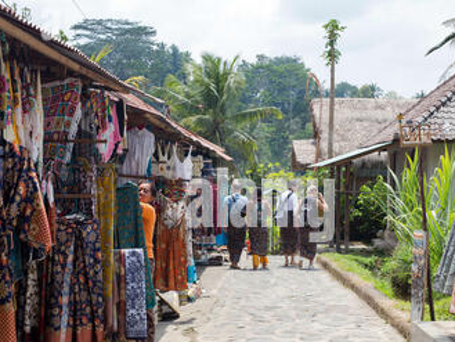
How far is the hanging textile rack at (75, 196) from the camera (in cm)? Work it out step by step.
Endpoints: (54, 196), (96, 196)
Real span ≈ 34.6 cm
Span in the image = 96 - 54 = 42 px
Focal length ≈ 630 px
Depth = focal length * real span / span in the image = 630 * 34.6 / 42 = 519.0 cm
